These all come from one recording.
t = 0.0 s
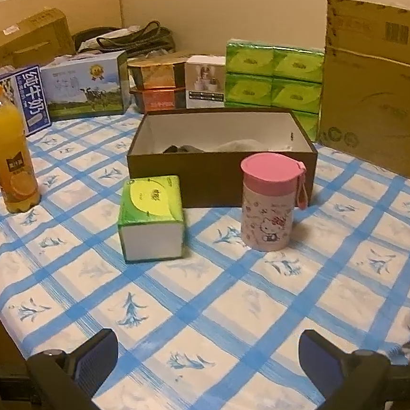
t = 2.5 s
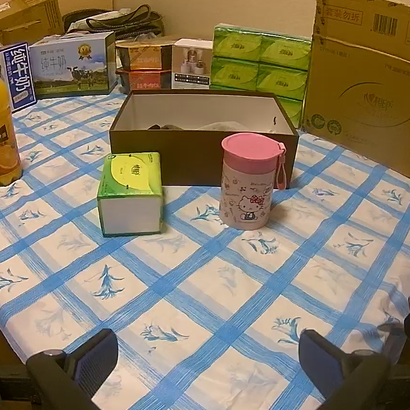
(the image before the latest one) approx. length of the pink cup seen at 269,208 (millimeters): 159
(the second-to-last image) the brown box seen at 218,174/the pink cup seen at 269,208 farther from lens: brown box
